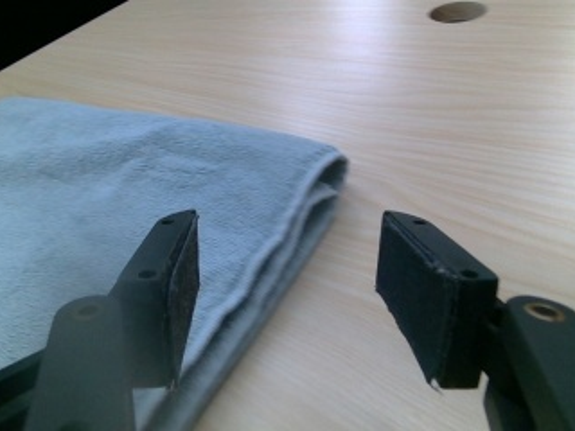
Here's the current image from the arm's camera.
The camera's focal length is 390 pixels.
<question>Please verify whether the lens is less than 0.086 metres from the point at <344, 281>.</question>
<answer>no</answer>
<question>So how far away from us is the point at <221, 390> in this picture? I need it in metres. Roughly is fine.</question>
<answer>0.17 metres</answer>
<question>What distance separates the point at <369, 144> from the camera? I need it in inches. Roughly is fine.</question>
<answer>10 inches</answer>
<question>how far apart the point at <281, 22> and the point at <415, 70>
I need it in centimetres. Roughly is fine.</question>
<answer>20 centimetres</answer>
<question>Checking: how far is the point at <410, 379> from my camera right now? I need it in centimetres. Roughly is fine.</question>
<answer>16 centimetres</answer>
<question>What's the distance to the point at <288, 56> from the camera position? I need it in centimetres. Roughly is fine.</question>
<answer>38 centimetres</answer>
